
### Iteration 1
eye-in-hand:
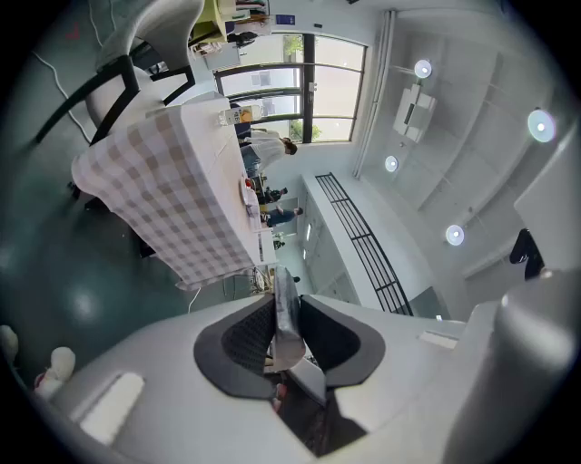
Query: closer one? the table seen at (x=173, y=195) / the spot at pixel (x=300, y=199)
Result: table seen at (x=173, y=195)
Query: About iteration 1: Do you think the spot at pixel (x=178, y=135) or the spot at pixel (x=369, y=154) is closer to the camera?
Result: spot at pixel (x=178, y=135)

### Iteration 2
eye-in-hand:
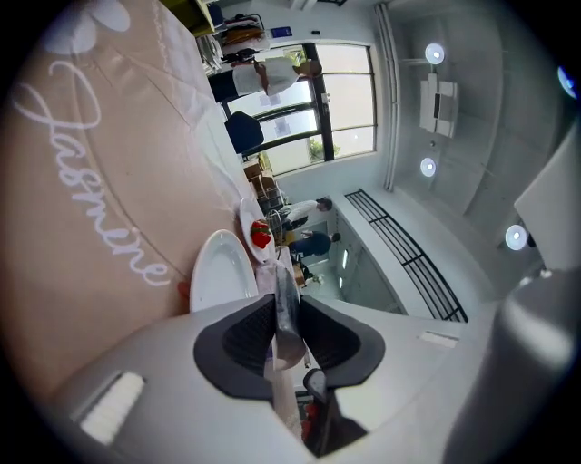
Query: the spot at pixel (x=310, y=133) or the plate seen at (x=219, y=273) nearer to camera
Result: plate seen at (x=219, y=273)
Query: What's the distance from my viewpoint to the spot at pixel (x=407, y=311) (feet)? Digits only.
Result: 6.2

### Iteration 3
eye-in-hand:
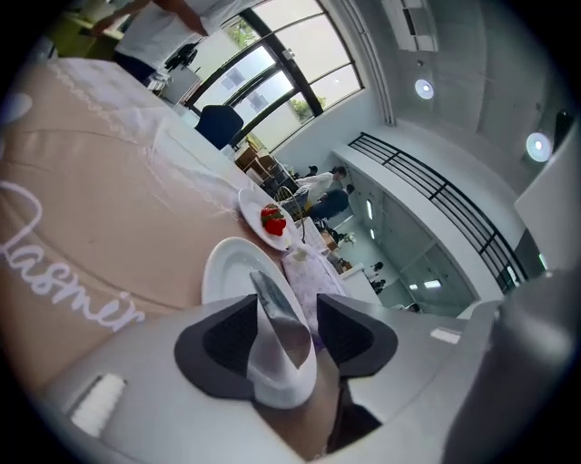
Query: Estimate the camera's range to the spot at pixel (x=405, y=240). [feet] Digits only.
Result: 10.8
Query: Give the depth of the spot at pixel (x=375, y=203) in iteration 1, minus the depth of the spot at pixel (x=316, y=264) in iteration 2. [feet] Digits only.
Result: -3.6
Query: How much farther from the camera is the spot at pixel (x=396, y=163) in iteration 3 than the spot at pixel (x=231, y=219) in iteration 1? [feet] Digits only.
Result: 7.8
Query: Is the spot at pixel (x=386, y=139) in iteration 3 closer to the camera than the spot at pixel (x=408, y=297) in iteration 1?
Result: no
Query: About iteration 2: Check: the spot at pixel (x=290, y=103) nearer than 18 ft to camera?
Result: yes
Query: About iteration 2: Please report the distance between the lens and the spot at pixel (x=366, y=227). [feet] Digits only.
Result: 11.3
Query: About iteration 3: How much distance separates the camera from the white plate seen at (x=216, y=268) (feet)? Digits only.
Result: 0.3
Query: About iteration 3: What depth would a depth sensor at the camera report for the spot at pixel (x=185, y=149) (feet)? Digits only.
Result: 0.6
